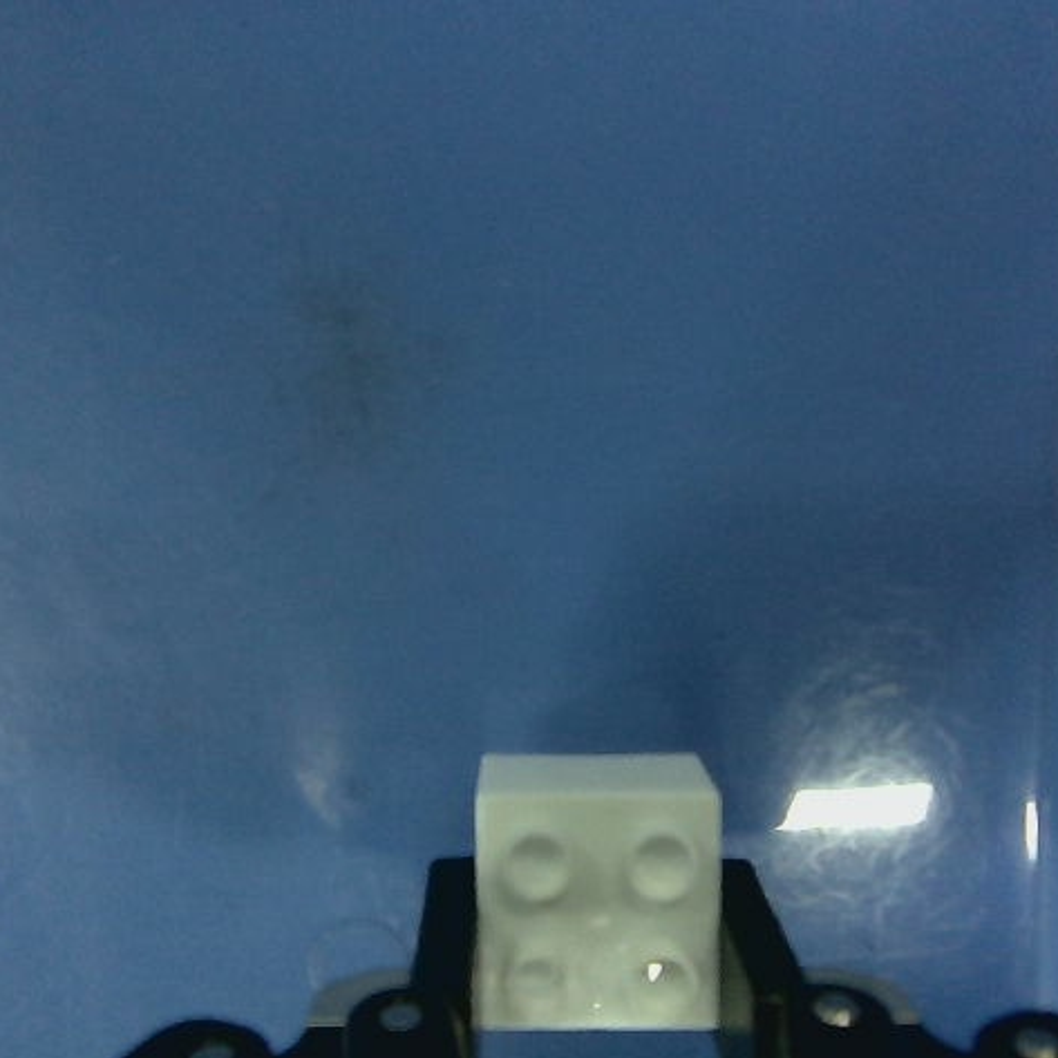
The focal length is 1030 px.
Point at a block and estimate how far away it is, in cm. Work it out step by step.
Position in the image: (596, 848)
Endpoints: (598, 757), (598, 1027)
Apparent size = 1027 - 757 = 270 px
Actual size ≈ 3.5 cm
Distance = focal length * actual size / apparent size = 1030 * 3.5 / 270 = 13.4 cm
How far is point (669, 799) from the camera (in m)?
0.137
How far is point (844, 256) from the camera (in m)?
0.147
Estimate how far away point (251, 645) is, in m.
0.152
